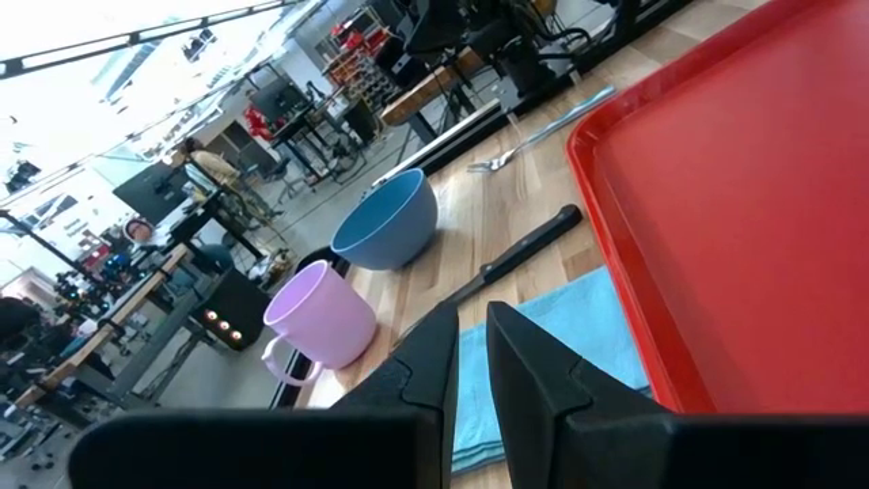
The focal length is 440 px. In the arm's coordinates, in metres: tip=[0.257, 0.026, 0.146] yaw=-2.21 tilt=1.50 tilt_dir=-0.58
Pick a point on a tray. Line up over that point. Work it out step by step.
Tray: at (720, 156)
Going straight down, the gripper lands: below the picture
Error right in the picture ≈ 0.152 m
Error up in the picture ≈ 0.238 m
Picture right, in the arm's axes = (cos(yaw), sin(yaw)) = (cos(-2.21), sin(-2.21)) = (-0.597, -0.803)
Picture up, in the arm's axes = (-sin(yaw), cos(yaw)) = (0.803, -0.597)
Move = error right · picture right + error up · picture up = 0.152 · (-0.597, -0.803) + 0.238 · (0.803, -0.597) = (0.100, -0.264) m
Target = tip + move = (0.257, 0.026) + (0.100, -0.264) = (0.357, -0.238) m
Distance to move = √(0.100² + (-0.264)²) = 0.282 m
Lined up before the move (within 0.02 m)? 0.282 ≥ 0.02, so no
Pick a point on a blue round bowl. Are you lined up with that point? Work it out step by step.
Blue round bowl: at (384, 232)
Going straight down, the gripper lands: below the picture
Error right in the picture ≈ -0.136 m
Error up in the picture ≈ 0.360 m
Picture right, in the arm's axes = (cos(yaw), sin(yaw)) = (cos(-2.21), sin(-2.21)) = (-0.597, -0.803)
Picture up, in the arm's axes = (-sin(yaw), cos(yaw)) = (0.803, -0.597)
Move = error right · picture right + error up · picture up = -0.136 · (-0.597, -0.803) + 0.360 · (0.803, -0.597) = (0.370, -0.106) m
Target = tip + move = (0.257, 0.026) + (0.370, -0.106) = (0.627, -0.080) m
Distance to move = √(0.370² + (-0.106)²) = 0.385 m
Lined up (within 0.02 m)? 0.385 ≥ 0.02, so no
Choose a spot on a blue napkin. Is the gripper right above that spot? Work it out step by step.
Blue napkin: at (577, 313)
Going straight down, the gripper lands: below the picture
Error right in the picture ≈ 0.004 m
Error up in the picture ≈ 0.162 m
Picture right, in the arm's axes = (cos(yaw), sin(yaw)) = (cos(-2.21), sin(-2.21)) = (-0.597, -0.803)
Picture up, in the arm's axes = (-sin(yaw), cos(yaw)) = (0.803, -0.597)
Move = error right · picture right + error up · picture up = 0.004 · (-0.597, -0.803) + 0.162 · (0.803, -0.597) = (0.128, -0.100) m
Target = tip + move = (0.257, 0.026) + (0.128, -0.100) = (0.385, -0.074) m
Distance to move = √(0.128² + (-0.100)²) = 0.162 m
Lined up (within 0.02 m)? 0.162 ≥ 0.02, so no
